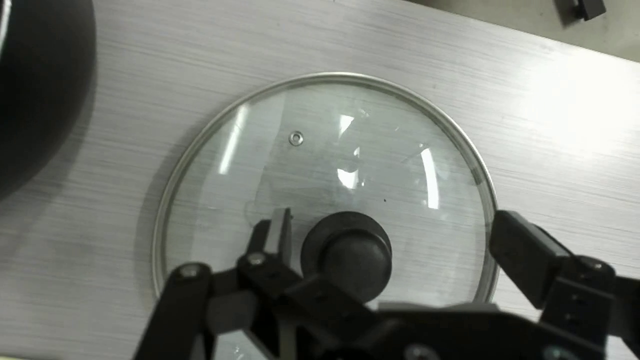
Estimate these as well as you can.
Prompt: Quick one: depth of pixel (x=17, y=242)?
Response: approximately 237 millimetres

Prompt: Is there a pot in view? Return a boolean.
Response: true

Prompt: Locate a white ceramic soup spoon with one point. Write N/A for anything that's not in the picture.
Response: N/A

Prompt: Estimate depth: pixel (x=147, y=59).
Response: approximately 241 millimetres

